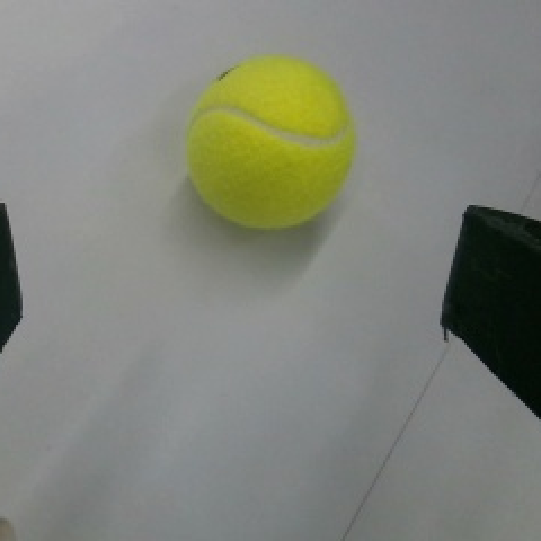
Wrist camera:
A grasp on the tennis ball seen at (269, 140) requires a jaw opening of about 0.063 metres.
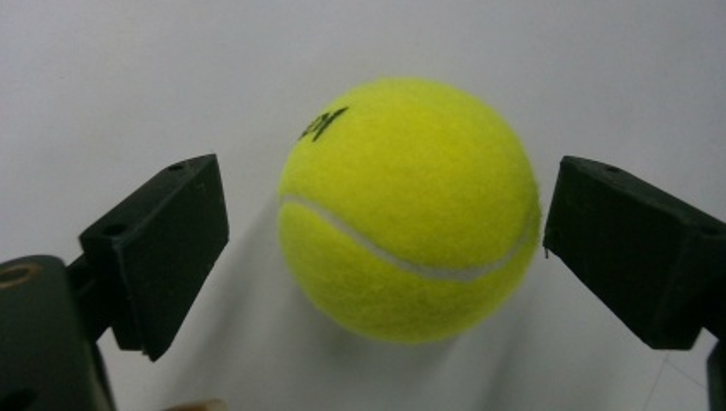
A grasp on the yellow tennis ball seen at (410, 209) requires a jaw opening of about 0.057 metres.
